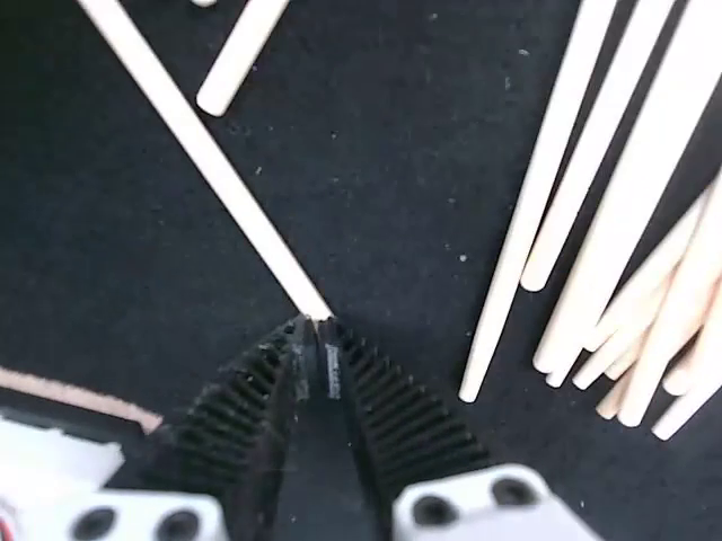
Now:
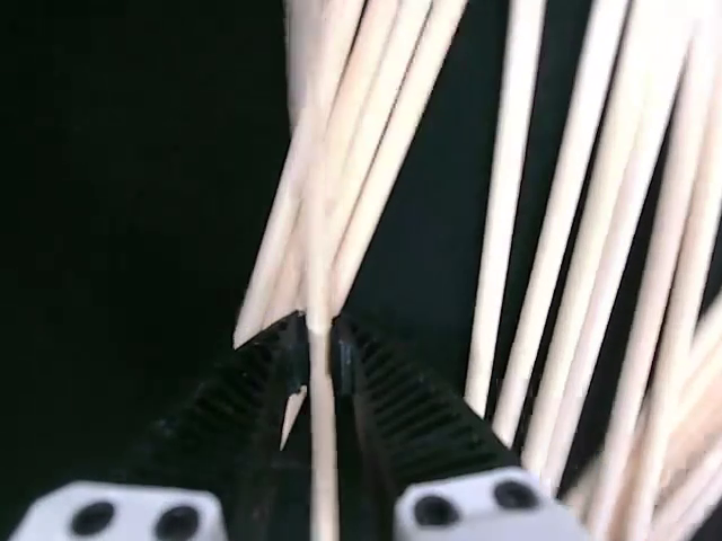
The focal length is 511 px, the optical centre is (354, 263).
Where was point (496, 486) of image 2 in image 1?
on the gripper
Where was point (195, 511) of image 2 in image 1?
on the gripper
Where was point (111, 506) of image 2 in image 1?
on the gripper
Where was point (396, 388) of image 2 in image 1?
on the gripper
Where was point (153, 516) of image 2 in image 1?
on the gripper
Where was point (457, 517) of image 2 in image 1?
on the gripper
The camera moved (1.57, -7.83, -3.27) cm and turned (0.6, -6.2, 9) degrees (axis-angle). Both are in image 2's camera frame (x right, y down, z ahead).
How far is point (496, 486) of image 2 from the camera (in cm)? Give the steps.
Same point in image 1: it moves with the camera, so can't triangulate
Depth ≈ 8.0 cm
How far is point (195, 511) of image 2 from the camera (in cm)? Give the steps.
Same point in image 1: it moves with the camera, so can't triangulate
Depth ≈ 7.4 cm
